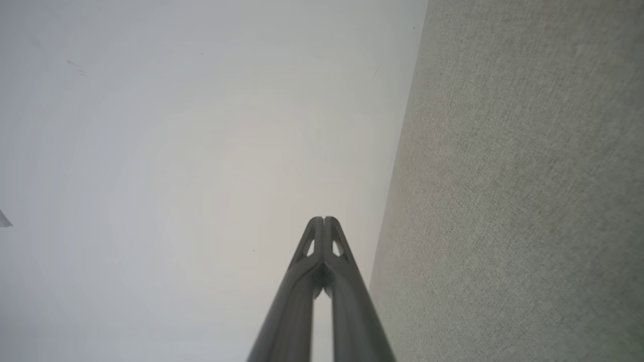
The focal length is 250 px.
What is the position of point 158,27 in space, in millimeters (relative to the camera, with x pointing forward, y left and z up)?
(430, 289, 274)

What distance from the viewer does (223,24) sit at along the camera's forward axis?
0.442m

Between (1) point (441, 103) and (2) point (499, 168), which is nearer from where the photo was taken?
(2) point (499, 168)

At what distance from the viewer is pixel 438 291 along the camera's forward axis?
233 mm

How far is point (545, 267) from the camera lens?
12.9cm

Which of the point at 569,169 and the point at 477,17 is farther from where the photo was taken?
the point at 477,17

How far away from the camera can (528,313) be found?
0.140 meters

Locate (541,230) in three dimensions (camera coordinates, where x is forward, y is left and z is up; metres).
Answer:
(0.131, -0.121, -0.027)

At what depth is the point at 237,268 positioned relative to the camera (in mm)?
627

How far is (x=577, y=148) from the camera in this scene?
0.368 ft

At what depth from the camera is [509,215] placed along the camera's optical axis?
153 millimetres

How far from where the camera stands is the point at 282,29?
0.458 m

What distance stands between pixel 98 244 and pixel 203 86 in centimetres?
45.7

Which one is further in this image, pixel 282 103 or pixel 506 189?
pixel 282 103

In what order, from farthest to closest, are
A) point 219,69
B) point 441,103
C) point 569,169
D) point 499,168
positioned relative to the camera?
point 219,69 → point 441,103 → point 499,168 → point 569,169

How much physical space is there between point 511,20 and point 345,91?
366 millimetres

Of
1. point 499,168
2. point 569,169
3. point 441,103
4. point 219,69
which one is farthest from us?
point 219,69

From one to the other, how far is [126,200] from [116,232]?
91 mm

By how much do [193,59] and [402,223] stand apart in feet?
1.523

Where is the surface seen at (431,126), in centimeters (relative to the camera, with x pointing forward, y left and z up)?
(25.4, -11.5, 5.6)

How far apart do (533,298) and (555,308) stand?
1.3cm

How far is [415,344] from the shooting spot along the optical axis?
0.939 feet

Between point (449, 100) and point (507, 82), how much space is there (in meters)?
0.070
